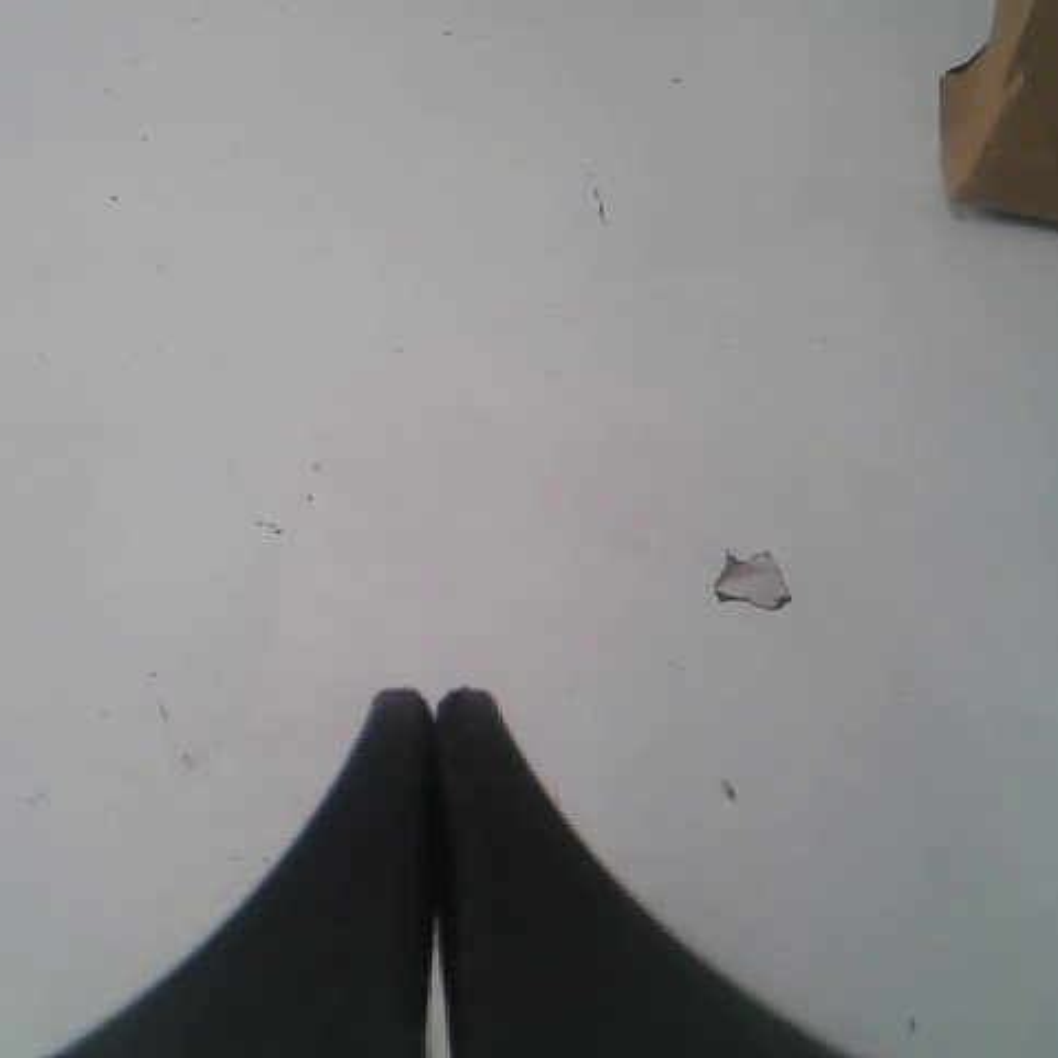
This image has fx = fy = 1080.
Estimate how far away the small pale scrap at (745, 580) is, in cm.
31.1
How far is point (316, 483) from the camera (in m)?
0.34
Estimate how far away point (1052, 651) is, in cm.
29.5
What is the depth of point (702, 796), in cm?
26.1
